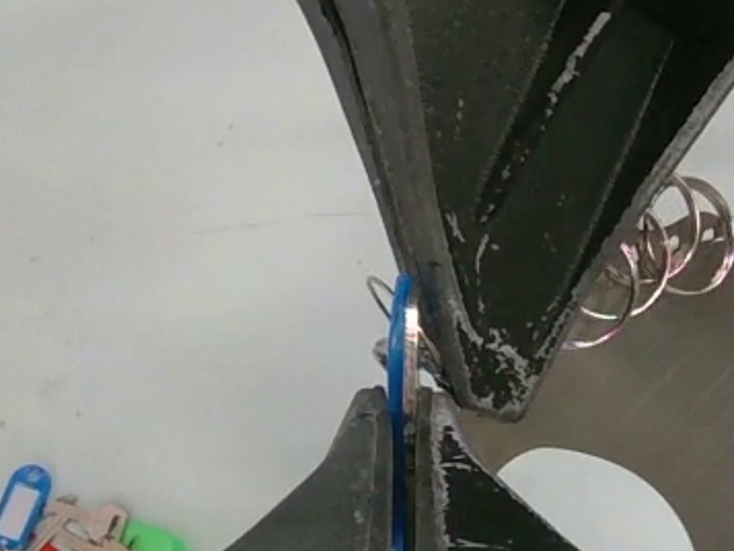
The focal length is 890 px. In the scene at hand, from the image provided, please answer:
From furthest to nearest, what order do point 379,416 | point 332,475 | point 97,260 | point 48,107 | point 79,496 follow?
point 48,107
point 97,260
point 79,496
point 379,416
point 332,475

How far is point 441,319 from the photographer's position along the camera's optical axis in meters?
0.144

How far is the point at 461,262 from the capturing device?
0.141 metres

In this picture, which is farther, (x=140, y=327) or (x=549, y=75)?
(x=140, y=327)

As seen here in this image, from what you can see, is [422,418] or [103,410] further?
[103,410]

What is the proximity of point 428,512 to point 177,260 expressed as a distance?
456mm

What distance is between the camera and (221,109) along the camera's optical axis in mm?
555

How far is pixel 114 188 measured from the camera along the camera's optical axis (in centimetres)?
56.7

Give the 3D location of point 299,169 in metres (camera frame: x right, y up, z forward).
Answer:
(-0.039, 0.061, 0.521)

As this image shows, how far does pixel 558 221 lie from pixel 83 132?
0.503m

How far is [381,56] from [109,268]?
450mm

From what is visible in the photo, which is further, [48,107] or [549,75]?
[48,107]

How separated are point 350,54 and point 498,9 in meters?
0.024

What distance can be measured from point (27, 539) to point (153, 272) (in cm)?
16.6

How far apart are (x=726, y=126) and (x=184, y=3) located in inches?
14.01

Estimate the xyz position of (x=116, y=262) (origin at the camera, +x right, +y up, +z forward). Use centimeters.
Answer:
(-15.1, 0.8, 54.7)

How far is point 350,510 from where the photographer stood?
0.091 m

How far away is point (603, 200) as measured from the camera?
14.5cm

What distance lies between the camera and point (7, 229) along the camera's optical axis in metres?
0.588

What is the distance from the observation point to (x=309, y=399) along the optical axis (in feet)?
1.545

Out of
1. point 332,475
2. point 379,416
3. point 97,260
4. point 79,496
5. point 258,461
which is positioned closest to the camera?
point 332,475

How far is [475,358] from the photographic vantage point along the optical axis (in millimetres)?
145

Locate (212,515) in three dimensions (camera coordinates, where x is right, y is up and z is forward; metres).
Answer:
(-0.081, -0.127, 0.470)
